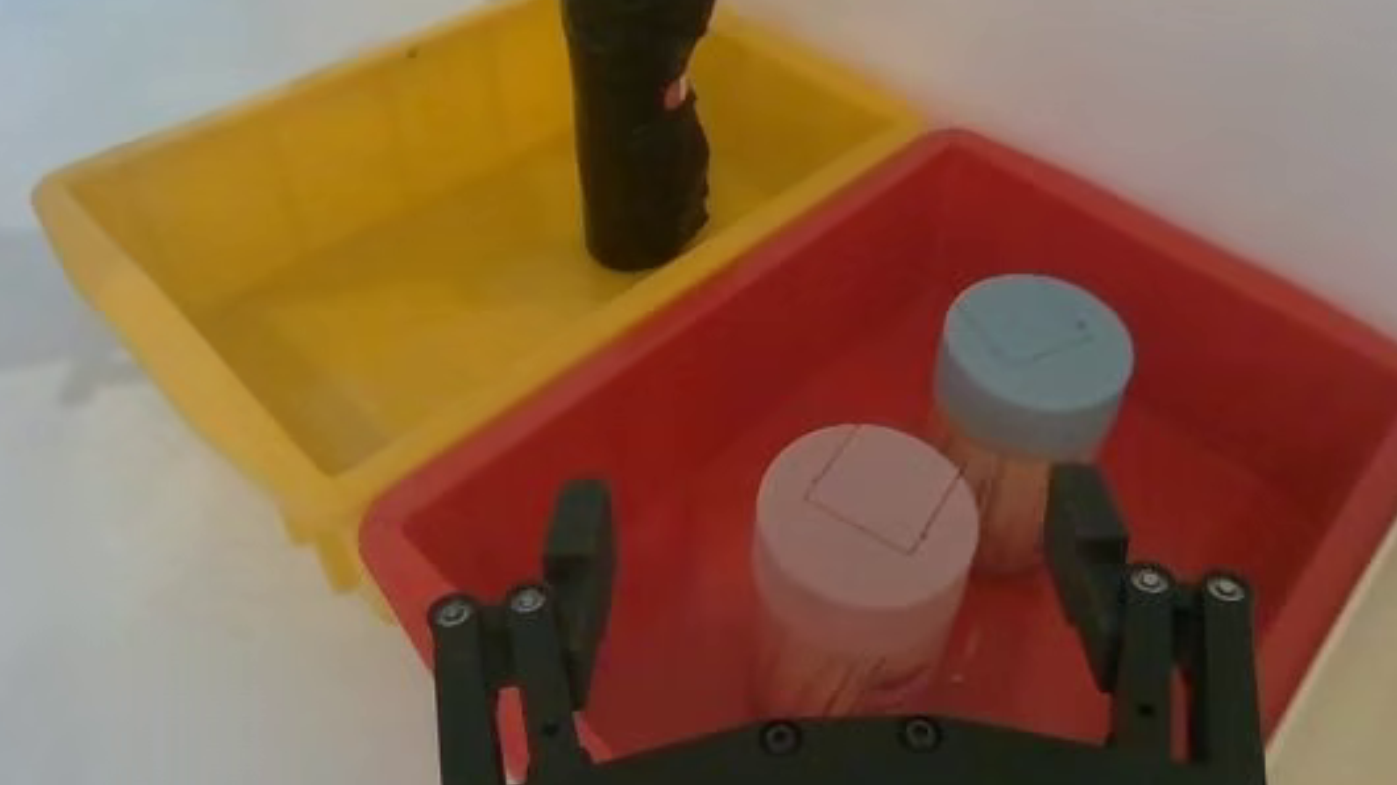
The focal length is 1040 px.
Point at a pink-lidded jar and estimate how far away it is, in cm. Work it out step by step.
Pixel: (863, 546)
Opposite edges: (752, 567), (971, 567)
Size in pixels = 971 - 752 = 219 px
True size ≈ 4.3 cm
Depth = focal length × true size / size in pixels = 1040 × 4.3 / 219 = 20.4 cm
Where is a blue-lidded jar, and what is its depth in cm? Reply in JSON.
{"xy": [1034, 375], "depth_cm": 23.7}
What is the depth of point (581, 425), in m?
0.258
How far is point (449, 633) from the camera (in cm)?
14.1
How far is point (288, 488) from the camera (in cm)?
23.6
